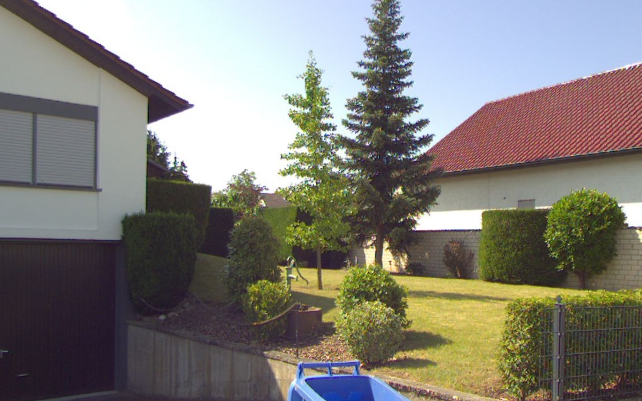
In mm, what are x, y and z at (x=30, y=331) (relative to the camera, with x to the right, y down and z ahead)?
(-5821, 2509, 11767)

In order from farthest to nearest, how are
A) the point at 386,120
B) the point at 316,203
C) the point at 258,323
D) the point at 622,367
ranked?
the point at 386,120 → the point at 316,203 → the point at 258,323 → the point at 622,367

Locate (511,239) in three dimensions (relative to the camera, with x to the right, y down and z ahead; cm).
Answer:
(533, 107, 1713)

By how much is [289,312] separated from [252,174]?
68845 mm

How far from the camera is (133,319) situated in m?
12.1

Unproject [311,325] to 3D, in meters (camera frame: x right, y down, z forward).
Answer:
(-0.15, 1.93, 9.60)

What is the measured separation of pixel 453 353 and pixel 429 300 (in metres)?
4.06

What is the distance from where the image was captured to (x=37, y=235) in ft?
38.5

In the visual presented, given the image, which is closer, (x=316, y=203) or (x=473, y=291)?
(x=473, y=291)

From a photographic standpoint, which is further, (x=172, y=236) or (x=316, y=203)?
(x=316, y=203)

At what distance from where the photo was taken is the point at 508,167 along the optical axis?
23.0 m

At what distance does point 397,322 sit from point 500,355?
2.46 m

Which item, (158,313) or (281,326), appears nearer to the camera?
(281,326)

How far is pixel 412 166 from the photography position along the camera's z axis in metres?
20.9

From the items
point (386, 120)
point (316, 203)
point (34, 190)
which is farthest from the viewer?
point (386, 120)

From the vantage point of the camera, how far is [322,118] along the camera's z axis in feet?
47.0

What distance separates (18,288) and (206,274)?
416 cm

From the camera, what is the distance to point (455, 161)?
81.7 ft

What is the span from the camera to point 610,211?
51.3 feet

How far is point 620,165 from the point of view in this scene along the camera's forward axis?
1916cm

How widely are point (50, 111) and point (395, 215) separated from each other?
1316 cm

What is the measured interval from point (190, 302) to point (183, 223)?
5.34 ft

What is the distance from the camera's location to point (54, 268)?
12.1 m
